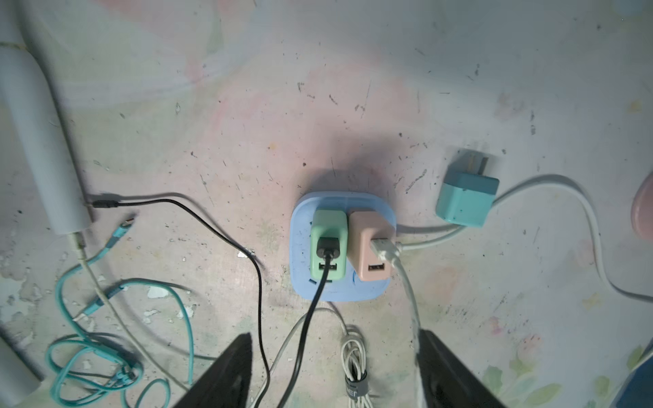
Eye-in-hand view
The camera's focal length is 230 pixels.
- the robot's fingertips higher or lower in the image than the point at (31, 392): higher
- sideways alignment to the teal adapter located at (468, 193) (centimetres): right 12.5
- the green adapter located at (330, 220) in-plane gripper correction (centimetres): left 0.1; up 0.6
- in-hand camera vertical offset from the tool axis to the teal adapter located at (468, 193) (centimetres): up 0.8
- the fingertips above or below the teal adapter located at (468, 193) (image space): below
